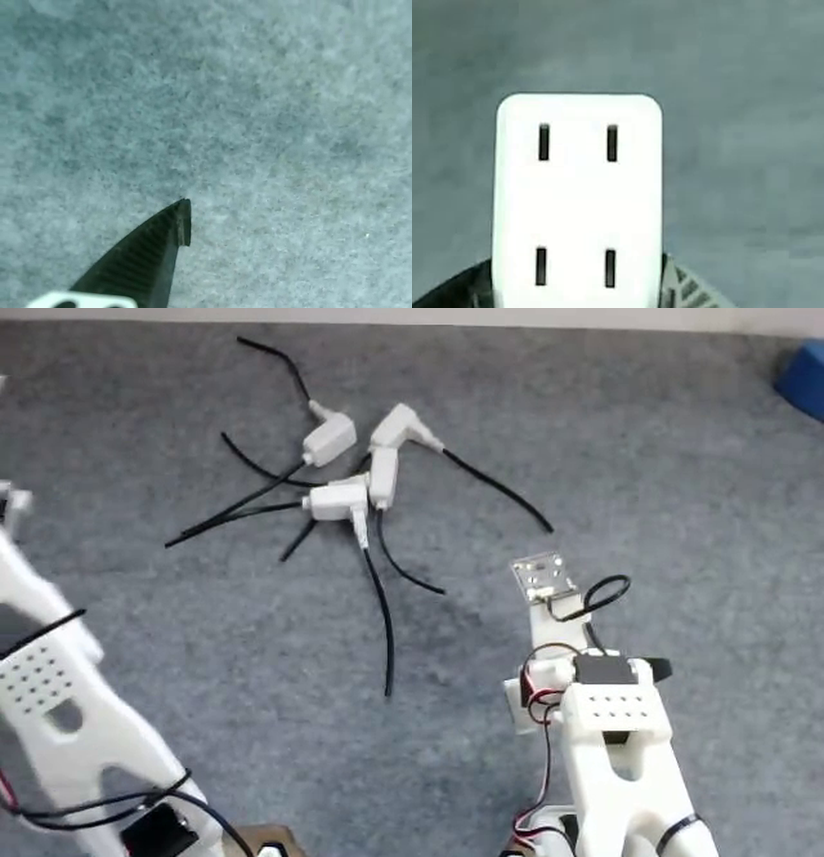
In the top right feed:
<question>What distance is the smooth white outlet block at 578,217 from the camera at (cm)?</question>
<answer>Roughly 11.6 cm</answer>
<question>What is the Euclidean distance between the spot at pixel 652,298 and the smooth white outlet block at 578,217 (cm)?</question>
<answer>Roughly 2.0 cm</answer>
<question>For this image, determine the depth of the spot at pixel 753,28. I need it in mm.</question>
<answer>Roughly 172 mm</answer>
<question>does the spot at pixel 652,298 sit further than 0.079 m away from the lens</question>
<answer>Yes</answer>
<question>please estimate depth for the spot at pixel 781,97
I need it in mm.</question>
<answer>Roughly 172 mm</answer>
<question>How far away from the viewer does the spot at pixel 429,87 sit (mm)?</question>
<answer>Roughly 189 mm</answer>
